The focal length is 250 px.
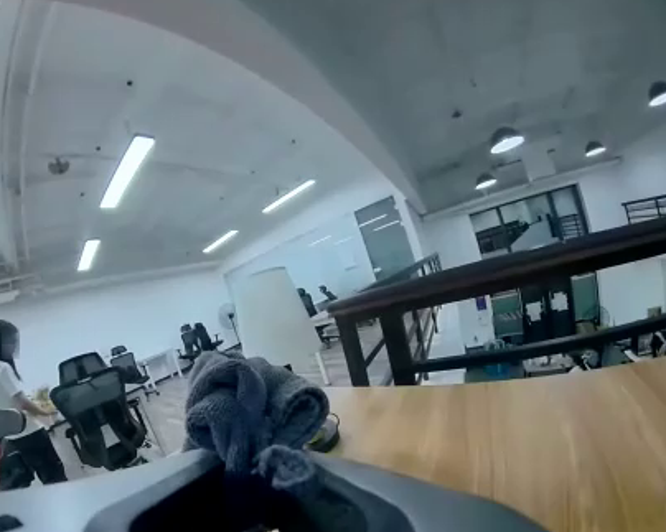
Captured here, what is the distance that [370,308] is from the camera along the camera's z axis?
2.307ft

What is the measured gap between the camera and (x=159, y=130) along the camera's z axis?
2490mm

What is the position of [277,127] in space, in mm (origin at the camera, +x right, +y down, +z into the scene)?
(-716, -2097, 3606)

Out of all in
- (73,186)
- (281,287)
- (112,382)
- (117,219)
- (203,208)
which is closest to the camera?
(281,287)

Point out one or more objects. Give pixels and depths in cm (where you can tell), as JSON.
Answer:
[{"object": "cloth", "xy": [251, 406], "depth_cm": 7.3}, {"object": "person", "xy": [2, 374]}]

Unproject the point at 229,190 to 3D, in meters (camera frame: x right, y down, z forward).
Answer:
(-1.917, -1.554, 4.627)

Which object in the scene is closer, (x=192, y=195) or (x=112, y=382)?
(x=112, y=382)

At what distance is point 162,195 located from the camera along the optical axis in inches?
142.57

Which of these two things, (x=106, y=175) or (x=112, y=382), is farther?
(x=106, y=175)

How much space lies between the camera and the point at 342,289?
5305 mm

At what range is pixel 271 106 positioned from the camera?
10.259 ft

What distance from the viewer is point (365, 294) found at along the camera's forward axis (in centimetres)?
72.2

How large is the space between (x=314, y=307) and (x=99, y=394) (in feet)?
11.751

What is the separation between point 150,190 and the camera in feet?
10.983

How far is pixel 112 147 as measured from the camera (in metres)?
2.215

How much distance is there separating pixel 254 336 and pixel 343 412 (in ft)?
1.059

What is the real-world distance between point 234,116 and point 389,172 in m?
2.052

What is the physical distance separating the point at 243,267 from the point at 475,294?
5.976 meters
